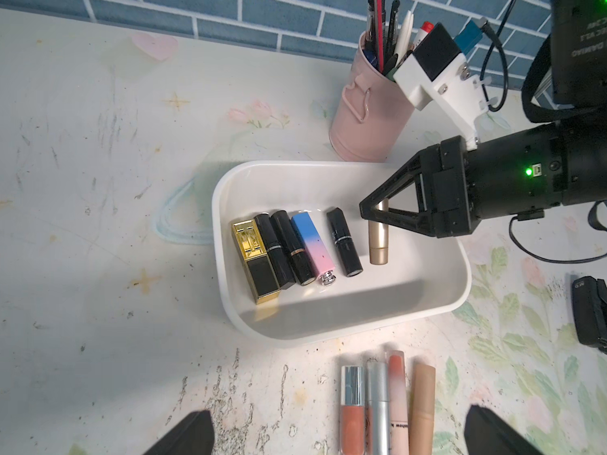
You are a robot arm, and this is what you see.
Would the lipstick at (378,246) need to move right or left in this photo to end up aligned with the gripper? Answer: Left.
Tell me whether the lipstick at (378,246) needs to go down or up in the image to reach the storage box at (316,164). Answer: Up.
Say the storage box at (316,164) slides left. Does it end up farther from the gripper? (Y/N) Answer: Y.
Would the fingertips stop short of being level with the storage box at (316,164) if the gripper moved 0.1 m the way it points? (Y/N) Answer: Y.
